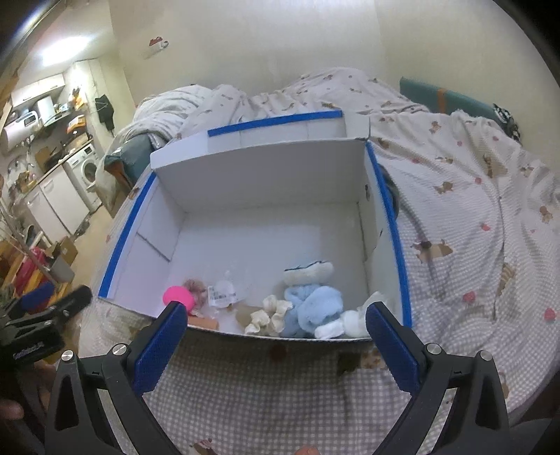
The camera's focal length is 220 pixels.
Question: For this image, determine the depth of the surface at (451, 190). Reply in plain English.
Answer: Roughly 0.360 meters.

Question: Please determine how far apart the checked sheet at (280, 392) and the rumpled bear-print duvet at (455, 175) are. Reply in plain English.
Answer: Straight line: 0.599 meters.

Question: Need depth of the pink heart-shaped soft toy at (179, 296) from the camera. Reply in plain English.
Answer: That's 0.269 meters.

